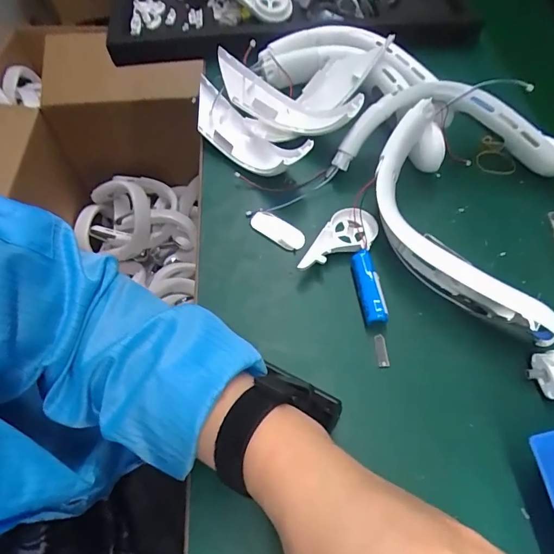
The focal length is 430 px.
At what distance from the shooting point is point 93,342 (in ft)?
0.968

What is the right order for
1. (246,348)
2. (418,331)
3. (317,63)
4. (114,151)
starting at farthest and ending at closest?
(114,151), (317,63), (418,331), (246,348)

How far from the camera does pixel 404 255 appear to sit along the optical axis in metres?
0.411

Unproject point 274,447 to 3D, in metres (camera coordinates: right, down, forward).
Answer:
(-0.001, 0.090, 0.225)

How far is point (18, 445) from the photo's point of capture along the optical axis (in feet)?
0.844

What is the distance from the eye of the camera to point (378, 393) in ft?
1.159

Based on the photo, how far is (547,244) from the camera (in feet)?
1.427

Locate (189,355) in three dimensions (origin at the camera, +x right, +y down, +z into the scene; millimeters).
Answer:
(-56, 51, 276)

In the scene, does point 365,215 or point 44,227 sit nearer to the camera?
point 44,227

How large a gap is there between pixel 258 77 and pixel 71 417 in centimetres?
43.5

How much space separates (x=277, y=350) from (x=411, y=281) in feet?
0.491

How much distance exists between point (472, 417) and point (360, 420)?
8.7 centimetres

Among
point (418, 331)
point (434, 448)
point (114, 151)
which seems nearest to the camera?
point (434, 448)

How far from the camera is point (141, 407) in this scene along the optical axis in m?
0.268

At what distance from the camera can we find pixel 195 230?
1261mm

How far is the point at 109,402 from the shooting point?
0.288 meters

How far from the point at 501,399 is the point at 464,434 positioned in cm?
4.2

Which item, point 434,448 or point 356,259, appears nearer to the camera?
point 434,448

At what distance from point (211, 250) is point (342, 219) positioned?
0.461ft

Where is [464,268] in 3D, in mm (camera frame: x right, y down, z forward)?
(157, -7, 356)

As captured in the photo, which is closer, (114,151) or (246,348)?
(246,348)

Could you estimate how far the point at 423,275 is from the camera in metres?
0.408

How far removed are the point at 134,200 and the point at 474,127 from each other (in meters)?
0.986
